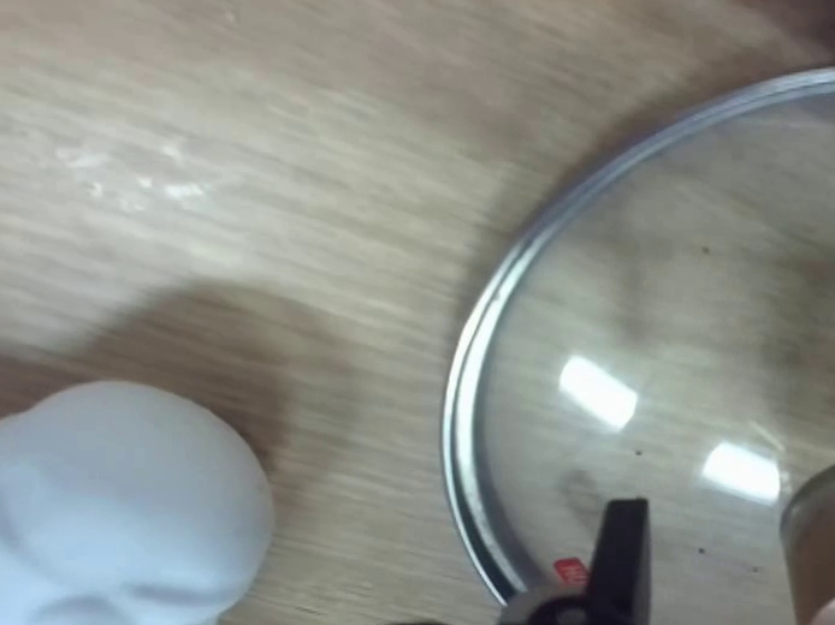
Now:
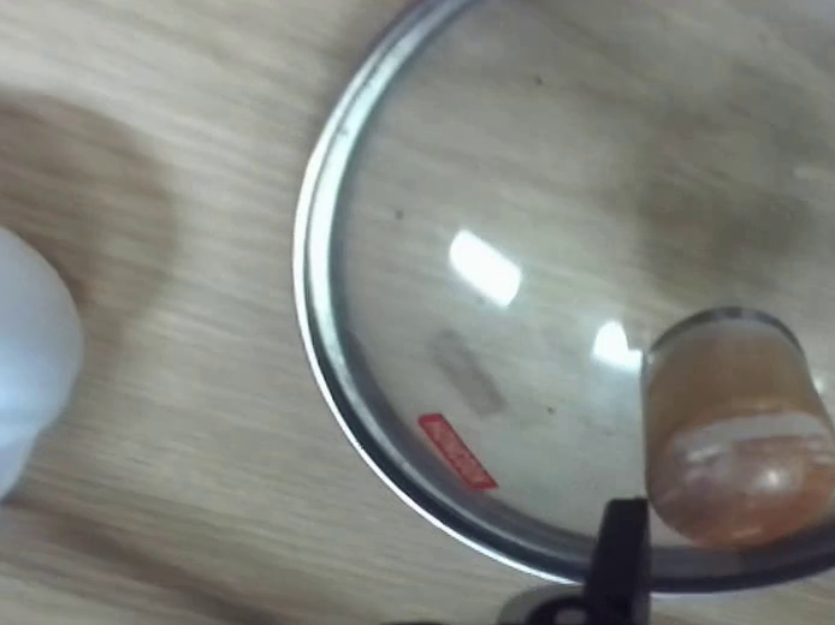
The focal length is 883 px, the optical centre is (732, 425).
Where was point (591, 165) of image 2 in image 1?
[747, 323]
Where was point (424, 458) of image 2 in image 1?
hidden
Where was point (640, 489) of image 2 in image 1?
[781, 621]
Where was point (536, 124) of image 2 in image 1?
[696, 289]
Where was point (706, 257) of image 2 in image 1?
out of view
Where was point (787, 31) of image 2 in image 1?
out of view
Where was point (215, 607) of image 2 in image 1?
out of view
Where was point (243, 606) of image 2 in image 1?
out of view
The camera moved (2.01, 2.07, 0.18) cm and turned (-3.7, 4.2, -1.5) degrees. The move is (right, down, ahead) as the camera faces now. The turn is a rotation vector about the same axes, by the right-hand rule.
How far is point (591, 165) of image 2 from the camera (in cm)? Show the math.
Match in image 1: (747, 323)
Lens distortion: small
Without the rotation = (747, 323) rotated by (3.7, -4.2, 1.5) degrees = (685, 264)
Disparity in y = 264 - 165 = 99 px
Pixels from centre = 264 - 425 = -161 px
Depth = (focal length × move down - pixels from centre × move ahead) / disparity = (883 × 2.07 - (-161) × 0.18) / 99 = (1827.81 - (-28.98)) / 99 = 1856.79 / 99 = 18.8 cm
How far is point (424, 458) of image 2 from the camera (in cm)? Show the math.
Match in image 1: hidden, so can't triangulate
Estimated depth ≈ 22.8 cm
